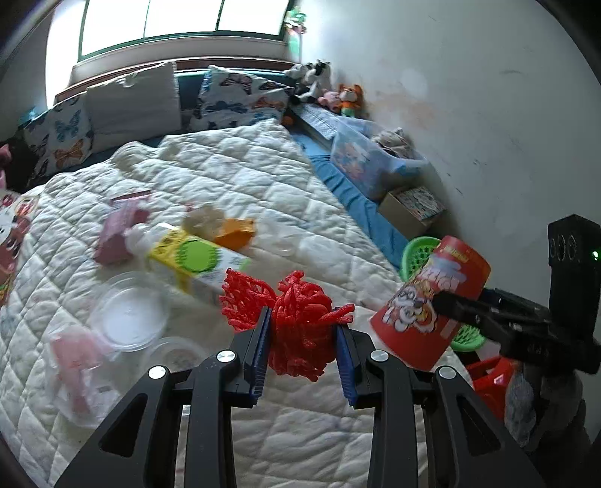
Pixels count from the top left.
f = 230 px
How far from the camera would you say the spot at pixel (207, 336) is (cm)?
roughly 21.1 cm

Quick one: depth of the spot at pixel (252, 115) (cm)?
roughly 119.6 cm

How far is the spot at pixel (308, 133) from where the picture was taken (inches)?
roughly 52.3 in

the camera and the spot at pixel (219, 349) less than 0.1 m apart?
no

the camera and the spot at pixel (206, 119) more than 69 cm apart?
yes

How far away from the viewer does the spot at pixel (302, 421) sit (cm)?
roughly 17.8 cm

